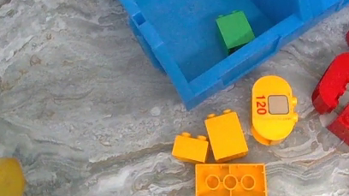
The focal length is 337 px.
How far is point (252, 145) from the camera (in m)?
0.34
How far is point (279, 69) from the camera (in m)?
0.37
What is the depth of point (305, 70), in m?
0.36
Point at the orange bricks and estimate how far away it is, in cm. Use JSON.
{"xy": [231, 181], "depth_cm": 31.1}
